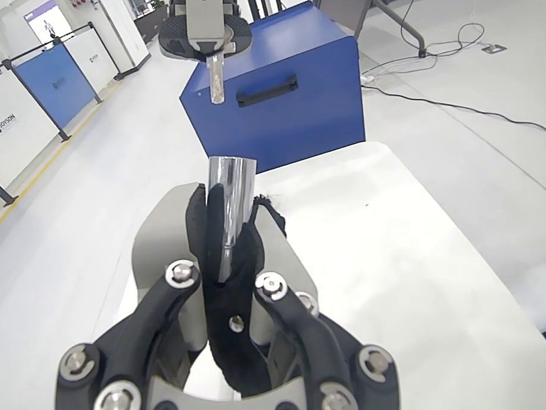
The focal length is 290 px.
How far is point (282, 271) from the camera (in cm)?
9.6
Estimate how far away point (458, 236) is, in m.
0.411
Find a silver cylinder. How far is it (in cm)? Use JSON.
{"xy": [235, 174], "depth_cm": 11.6}
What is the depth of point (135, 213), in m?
1.969
